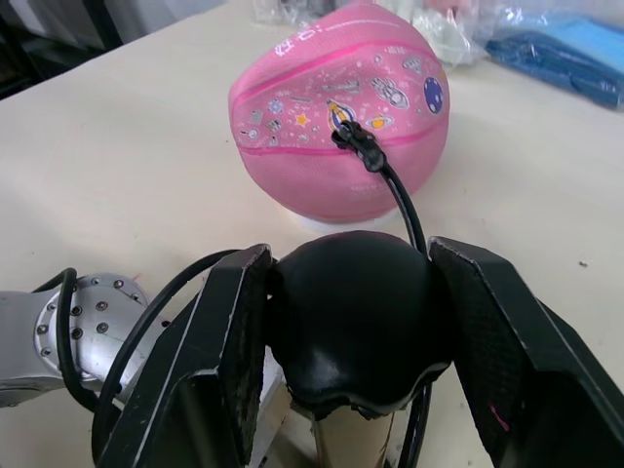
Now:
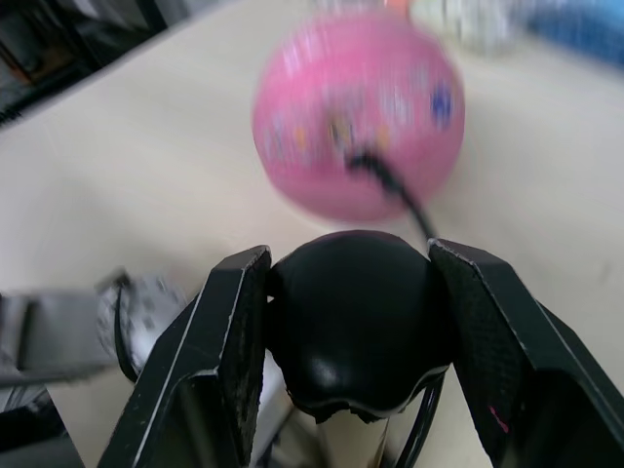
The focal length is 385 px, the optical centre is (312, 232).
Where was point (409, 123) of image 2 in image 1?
[406, 108]
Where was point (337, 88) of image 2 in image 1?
[331, 73]
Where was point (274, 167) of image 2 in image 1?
[261, 156]
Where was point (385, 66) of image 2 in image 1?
[381, 51]
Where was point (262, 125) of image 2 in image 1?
[250, 112]
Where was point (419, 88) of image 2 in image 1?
[415, 73]
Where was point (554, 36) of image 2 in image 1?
[512, 56]
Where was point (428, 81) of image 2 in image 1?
[422, 68]
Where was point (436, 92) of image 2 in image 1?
[430, 79]
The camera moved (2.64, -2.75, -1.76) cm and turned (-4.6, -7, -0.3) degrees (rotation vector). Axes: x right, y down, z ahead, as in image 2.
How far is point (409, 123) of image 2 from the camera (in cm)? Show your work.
Same point in image 1: (406, 108)
Lens distortion: small
With the camera's turn undone = (406, 108) rotated by (4.6, 7, 0.3) degrees = (462, 68)
Disparity in y = 68 - 123 = -55 px
Pixels from centre = 68 - 232 = -164 px
Depth = (focal length · move down - pixels from centre · move ahead) / disparity = (385 · (-2.75) - (-164) · (-1.76)) / (-55) = (-1058.75 - 288.64) / (-55) = -1347.39 / (-55) = 24.5 cm
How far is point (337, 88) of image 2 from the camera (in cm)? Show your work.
Same point in image 1: (331, 73)
Lens distortion: small
With the camera's turn undone = (331, 73) rotated by (4.6, 7, 0.3) degrees = (381, 33)
Disparity in y = 33 - 88 = -55 px
Pixels from centre = 33 - 232 = -199 px
Depth = (focal length · move down - pixels from centre · move ahead) / disparity = (385 · (-2.75) - (-199) · (-1.76)) / (-55) = (-1058.75 - 350.24) / (-55) = -1408.99 / (-55) = 25.6 cm
